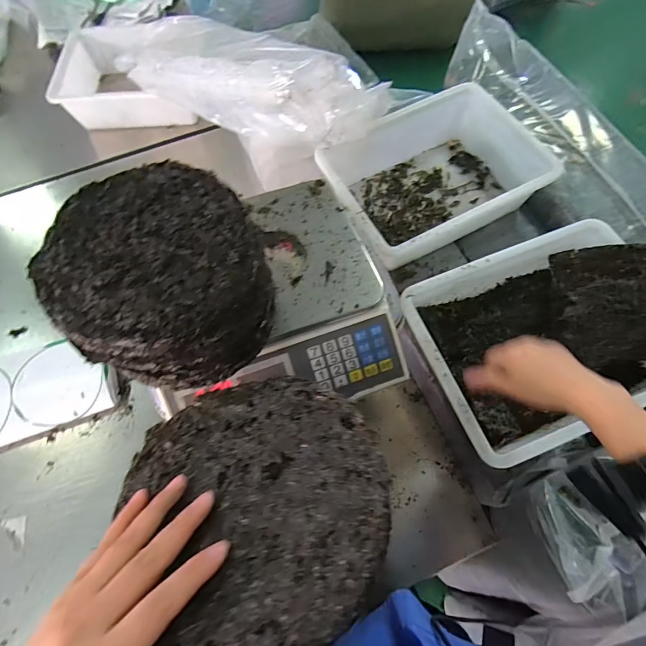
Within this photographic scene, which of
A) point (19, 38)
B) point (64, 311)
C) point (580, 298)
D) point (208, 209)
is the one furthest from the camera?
point (19, 38)

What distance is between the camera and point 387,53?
7.101ft

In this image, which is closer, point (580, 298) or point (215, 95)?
point (580, 298)

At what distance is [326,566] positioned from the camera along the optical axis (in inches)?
8.62

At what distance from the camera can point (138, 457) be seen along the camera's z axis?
0.315 meters

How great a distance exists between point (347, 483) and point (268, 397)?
0.342 feet

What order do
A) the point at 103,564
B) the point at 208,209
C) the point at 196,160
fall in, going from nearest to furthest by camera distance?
the point at 103,564 < the point at 208,209 < the point at 196,160

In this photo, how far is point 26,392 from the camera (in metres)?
0.705

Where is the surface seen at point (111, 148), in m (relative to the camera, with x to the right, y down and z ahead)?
(-0.594, -0.492, 1.099)

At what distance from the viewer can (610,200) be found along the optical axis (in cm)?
70.3

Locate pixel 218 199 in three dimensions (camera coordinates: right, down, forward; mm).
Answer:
(-104, -123, 388)

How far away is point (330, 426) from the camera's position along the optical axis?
28.9 cm

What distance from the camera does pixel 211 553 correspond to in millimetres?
236

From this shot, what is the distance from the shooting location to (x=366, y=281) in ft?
1.721

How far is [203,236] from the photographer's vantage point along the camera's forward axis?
0.369 m

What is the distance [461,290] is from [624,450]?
0.351 meters

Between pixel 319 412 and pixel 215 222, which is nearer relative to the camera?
pixel 319 412

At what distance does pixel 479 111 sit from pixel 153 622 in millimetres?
916

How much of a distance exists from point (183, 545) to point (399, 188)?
0.742 m

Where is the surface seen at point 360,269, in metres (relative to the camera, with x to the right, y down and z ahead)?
(0.051, -0.074, 0.533)

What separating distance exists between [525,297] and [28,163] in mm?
1442

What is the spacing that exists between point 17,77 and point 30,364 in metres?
1.028

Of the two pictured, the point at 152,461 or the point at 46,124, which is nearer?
the point at 152,461
